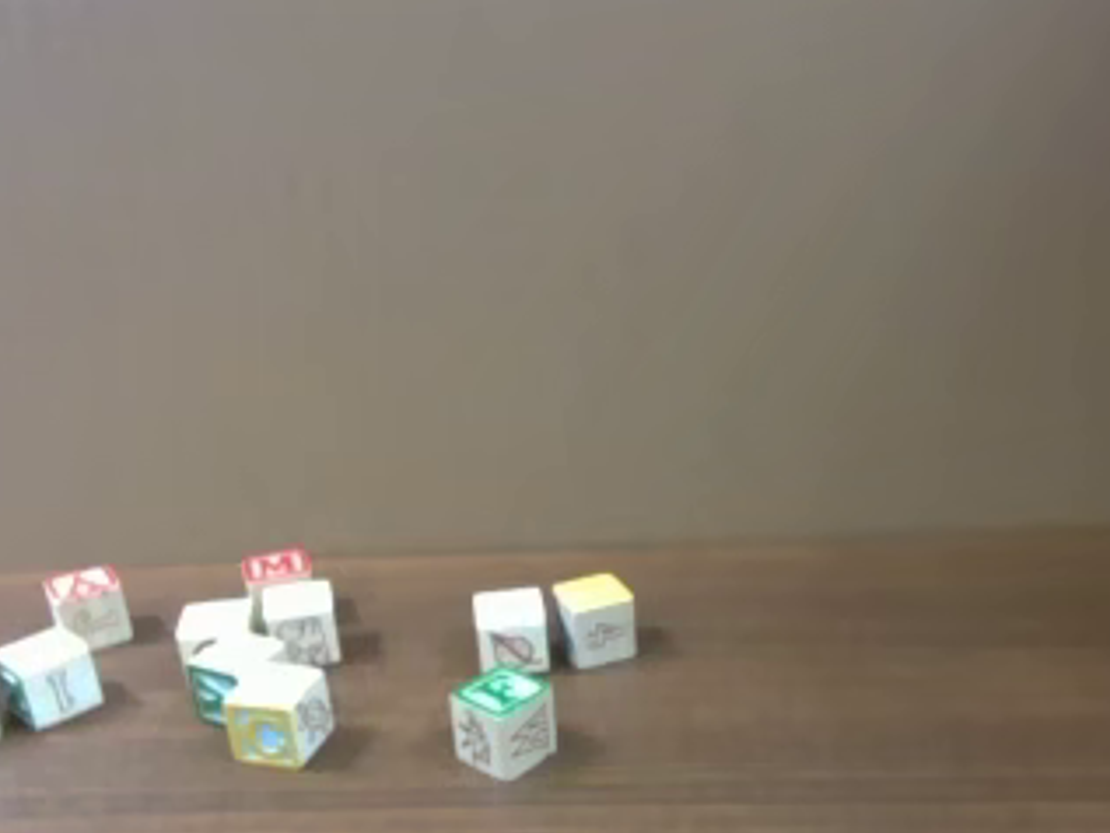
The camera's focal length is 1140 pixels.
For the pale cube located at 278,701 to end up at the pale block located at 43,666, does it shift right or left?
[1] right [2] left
[2]
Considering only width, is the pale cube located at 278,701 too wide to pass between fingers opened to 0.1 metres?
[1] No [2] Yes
[1]
